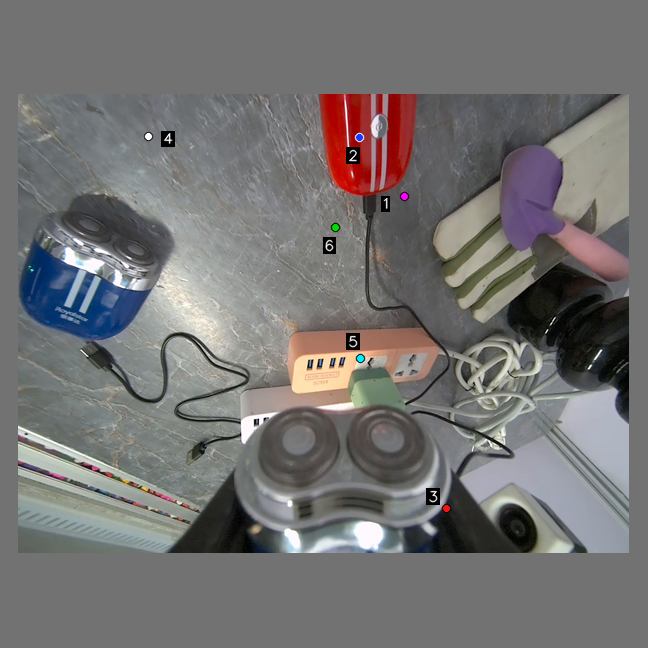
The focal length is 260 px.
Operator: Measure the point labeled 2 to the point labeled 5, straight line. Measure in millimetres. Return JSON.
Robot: {"estimate_mm": 169}
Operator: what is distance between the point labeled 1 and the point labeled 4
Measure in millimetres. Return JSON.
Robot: {"estimate_mm": 170}
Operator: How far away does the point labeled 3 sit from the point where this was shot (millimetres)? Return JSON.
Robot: {"estimate_mm": 69}
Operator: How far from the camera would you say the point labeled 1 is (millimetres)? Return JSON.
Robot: {"estimate_mm": 200}
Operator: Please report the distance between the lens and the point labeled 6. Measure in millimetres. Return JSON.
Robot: {"estimate_mm": 201}
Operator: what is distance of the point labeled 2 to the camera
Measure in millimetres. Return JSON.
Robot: {"estimate_mm": 143}
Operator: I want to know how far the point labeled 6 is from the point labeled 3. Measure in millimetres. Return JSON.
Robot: {"estimate_mm": 178}
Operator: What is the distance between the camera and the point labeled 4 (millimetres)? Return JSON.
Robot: {"estimate_mm": 146}
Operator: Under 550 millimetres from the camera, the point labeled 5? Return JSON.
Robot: {"estimate": true}
